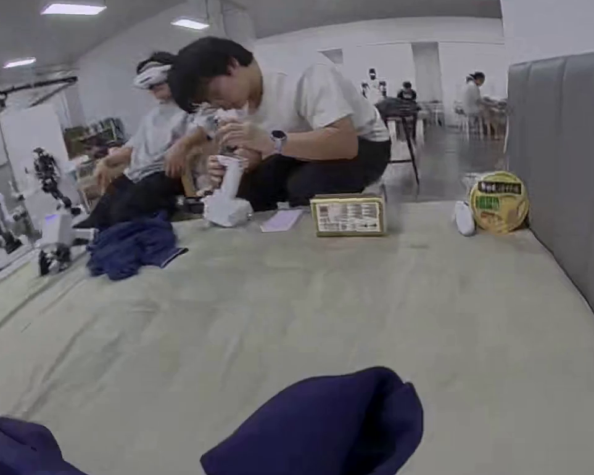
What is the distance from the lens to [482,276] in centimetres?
53.5

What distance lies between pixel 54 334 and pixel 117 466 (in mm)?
424

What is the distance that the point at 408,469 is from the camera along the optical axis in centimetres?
24.9

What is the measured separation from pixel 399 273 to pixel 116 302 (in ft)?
1.831

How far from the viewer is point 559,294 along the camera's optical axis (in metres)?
0.453

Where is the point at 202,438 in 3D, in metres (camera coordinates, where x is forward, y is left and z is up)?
(0.316, 0.104, -0.206)

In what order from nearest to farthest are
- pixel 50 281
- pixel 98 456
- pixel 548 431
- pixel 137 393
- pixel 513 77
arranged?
pixel 548 431 < pixel 98 456 < pixel 137 393 < pixel 513 77 < pixel 50 281

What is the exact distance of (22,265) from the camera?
118.9 cm

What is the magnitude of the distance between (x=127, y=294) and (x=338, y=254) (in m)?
0.450

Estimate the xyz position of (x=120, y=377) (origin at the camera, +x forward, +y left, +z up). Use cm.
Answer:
(43.2, 25.6, -18.7)

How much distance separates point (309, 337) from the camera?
454mm

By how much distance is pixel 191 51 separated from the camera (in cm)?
93.0

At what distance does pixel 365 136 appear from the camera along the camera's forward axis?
3.887 feet

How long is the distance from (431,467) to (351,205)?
0.577m

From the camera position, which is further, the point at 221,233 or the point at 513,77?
the point at 221,233

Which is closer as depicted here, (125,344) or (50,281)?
(125,344)

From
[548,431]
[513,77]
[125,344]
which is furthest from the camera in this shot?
[513,77]

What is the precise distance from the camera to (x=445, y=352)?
0.385 m

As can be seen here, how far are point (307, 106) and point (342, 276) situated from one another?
2.059 feet

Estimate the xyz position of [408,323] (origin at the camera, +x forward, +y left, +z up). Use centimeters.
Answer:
(45.1, -15.2, -11.4)

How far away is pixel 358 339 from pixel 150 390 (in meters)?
0.282

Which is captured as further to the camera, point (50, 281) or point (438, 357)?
point (50, 281)

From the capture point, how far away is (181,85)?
94.5 cm
